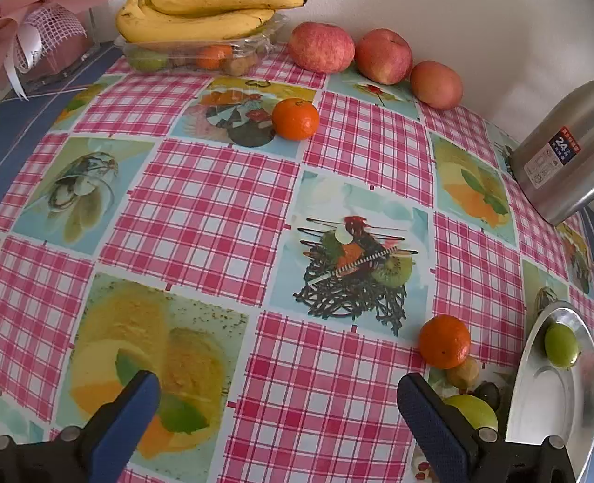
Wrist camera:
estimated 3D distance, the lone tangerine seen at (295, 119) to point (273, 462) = 241 millimeters.
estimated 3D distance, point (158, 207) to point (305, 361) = 148 millimeters.
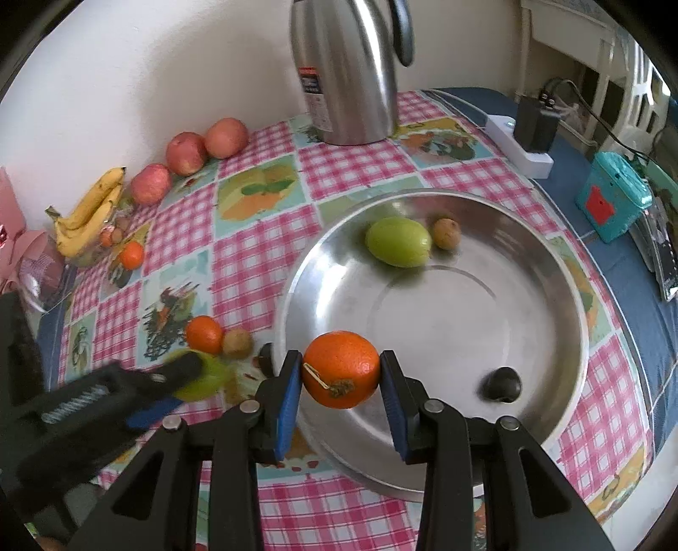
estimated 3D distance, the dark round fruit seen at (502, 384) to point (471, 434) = 99 millimeters.
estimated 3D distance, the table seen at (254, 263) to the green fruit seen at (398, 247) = 136 millimeters.
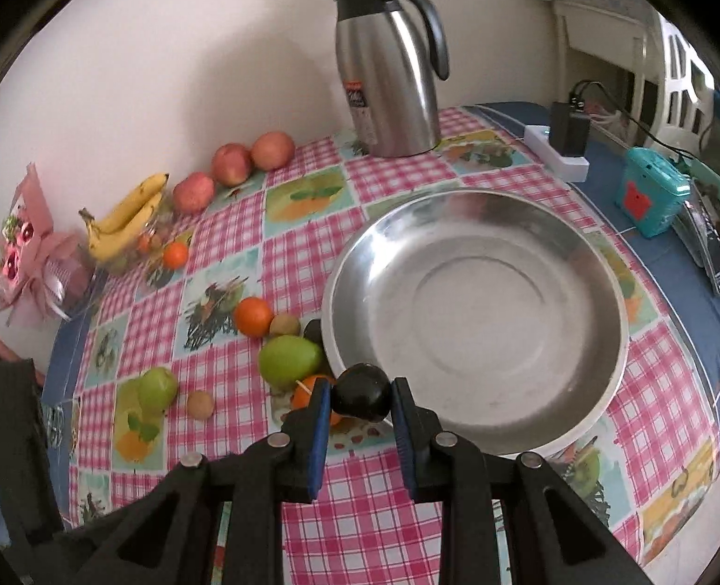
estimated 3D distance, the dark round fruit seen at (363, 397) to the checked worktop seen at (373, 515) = 102 millimeters.
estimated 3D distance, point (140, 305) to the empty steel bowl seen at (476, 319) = 429 millimeters.
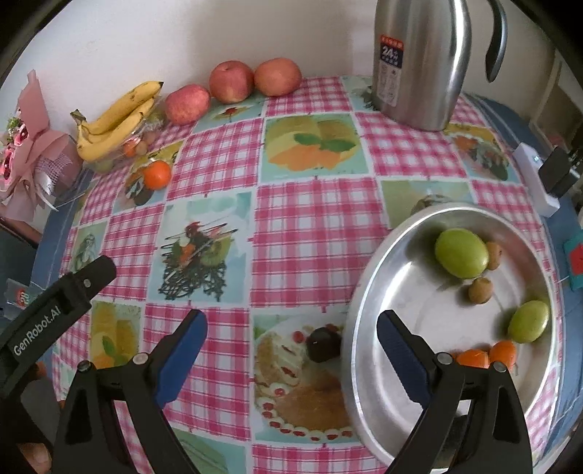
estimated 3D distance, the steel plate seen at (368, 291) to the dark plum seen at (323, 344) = 47 millimeters.
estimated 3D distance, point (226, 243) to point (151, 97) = 326 millimeters.
